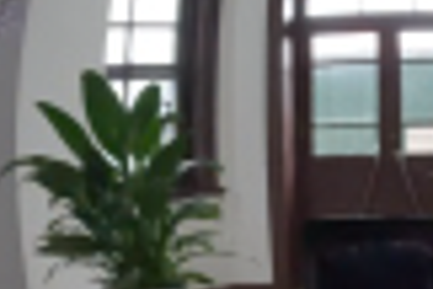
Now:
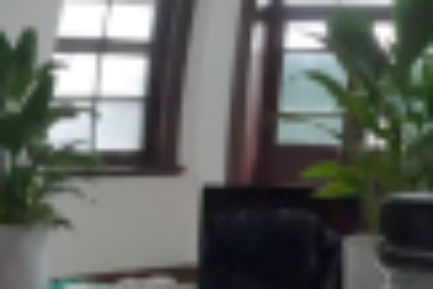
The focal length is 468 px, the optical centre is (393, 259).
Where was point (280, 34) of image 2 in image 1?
[306, 48]
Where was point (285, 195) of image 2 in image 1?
[394, 226]
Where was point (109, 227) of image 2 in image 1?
hidden
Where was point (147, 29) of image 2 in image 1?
[170, 52]
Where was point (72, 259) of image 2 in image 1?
out of view
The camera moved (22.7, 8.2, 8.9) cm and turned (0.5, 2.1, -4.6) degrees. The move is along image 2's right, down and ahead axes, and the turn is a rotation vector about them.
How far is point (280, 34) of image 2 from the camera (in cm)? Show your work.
Match in image 1: (306, 48)
Lens distortion: too large to triangulate
Depth: about 348.6 cm
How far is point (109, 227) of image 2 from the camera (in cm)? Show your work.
Match in image 1: hidden, so can't triangulate
Depth: about 301.7 cm
